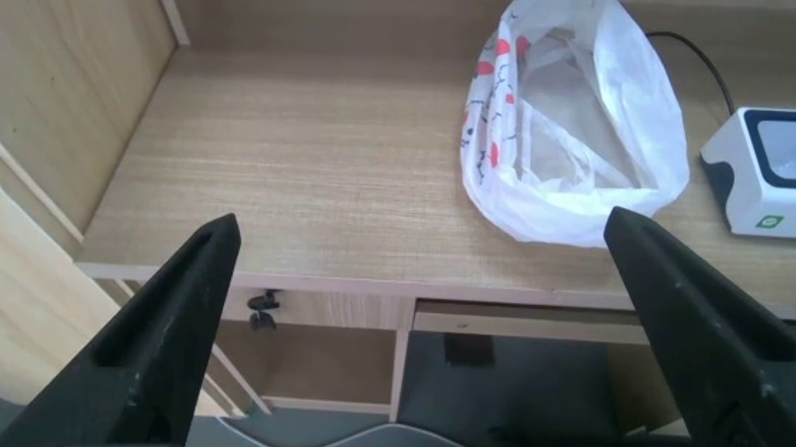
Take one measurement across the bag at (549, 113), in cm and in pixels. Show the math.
Actual size ≈ 20.4 cm
Opposite edges: (466, 113), (680, 113)
Size in the image = 680 − 466 = 214 px
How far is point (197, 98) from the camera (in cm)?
54.3
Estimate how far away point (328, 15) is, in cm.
64.1
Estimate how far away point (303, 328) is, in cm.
100.9
